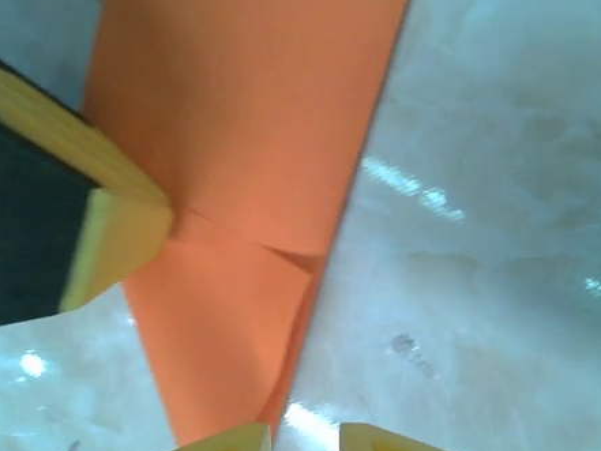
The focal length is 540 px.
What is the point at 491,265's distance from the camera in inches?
5.47

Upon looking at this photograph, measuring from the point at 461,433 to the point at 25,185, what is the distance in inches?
4.94

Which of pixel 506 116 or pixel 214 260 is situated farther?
pixel 214 260

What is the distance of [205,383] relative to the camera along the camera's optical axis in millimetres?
168

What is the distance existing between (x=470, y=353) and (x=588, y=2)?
9.2 centimetres

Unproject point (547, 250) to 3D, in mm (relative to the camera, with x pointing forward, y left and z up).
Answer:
(134, -62, -6)

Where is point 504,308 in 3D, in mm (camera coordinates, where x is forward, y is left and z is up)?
(138, -53, -22)

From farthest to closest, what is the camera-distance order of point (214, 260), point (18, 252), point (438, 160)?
point (214, 260) → point (438, 160) → point (18, 252)

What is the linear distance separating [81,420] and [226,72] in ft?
0.42

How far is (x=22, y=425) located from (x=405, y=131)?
6.78 inches

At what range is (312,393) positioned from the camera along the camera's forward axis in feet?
0.52

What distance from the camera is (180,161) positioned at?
0.17 metres

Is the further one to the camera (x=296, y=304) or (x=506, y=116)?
(x=296, y=304)

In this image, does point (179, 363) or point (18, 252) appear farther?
point (179, 363)

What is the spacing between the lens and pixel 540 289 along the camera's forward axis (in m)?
0.14

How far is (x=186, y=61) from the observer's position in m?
0.16

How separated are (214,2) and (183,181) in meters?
0.05

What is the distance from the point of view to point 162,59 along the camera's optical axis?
0.543ft

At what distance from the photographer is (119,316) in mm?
178

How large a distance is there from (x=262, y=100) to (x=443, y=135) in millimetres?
52

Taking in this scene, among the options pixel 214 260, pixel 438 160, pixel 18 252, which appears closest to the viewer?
pixel 18 252

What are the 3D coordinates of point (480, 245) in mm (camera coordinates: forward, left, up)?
(139, -47, -5)

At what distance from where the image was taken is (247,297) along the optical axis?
0.16 m
